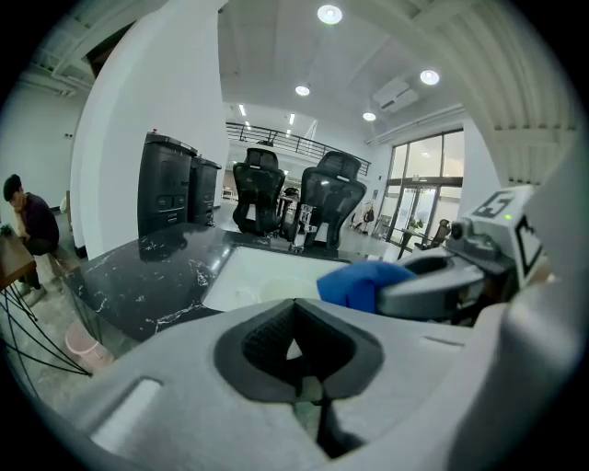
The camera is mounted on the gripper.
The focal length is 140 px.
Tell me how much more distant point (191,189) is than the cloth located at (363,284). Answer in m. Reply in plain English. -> Subtracting the depth of the cloth located at (363,284) from that of point (191,189) gives 1.24 meters.
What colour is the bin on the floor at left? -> Pink
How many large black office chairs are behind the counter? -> There are two large black office chairs behind the counter.
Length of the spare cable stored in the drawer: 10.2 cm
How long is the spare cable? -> The spare cable is 10.2 cm long.
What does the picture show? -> A wrist or gripper camera view of a bright, high-ceilinged room shows a black marbled counter with a sink-like white recess, a blue cloth held in a gripper, office chairs and a seated person at left.
